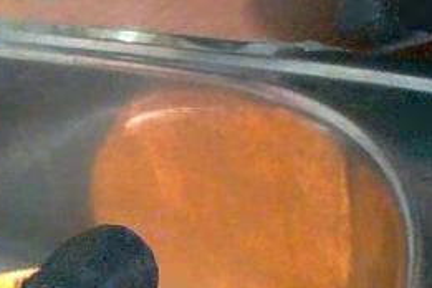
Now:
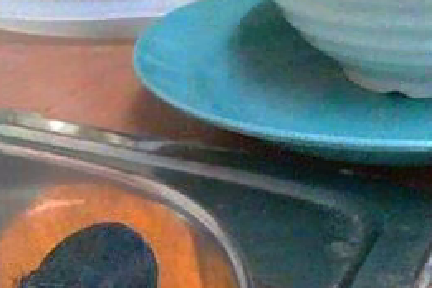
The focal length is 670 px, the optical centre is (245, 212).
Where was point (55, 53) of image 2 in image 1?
out of view
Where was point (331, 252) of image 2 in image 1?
out of view
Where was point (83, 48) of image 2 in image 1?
out of view
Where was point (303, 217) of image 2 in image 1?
out of view
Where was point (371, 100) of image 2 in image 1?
out of view
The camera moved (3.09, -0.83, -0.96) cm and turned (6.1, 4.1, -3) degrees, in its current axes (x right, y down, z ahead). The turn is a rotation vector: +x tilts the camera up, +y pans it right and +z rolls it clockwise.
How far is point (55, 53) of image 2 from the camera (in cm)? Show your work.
Match in image 1: out of view, so can't triangulate
Depth: about 43.1 cm
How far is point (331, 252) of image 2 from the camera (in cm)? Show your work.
Match in image 1: out of view, so can't triangulate
Depth: about 21.9 cm
